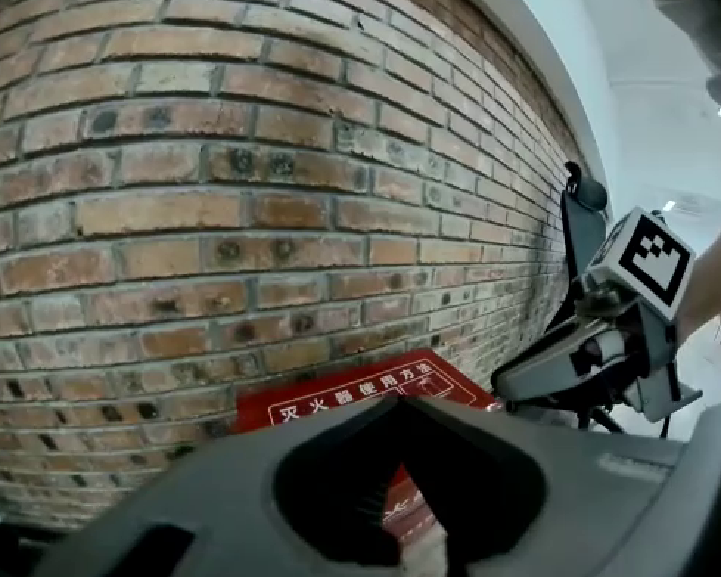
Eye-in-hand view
Depth of pixel column 211, row 143 from the viewer in inches? 9.3
Could you work out the distance between pixel column 288, row 170 and pixel column 249, row 254 in inches? 5.1
does the camera sit more than 4.9 inches from pixel column 280, row 189
Yes or no? Yes
Find the distance between pixel column 487, row 155 and the camera. Answer in inches. 18.7
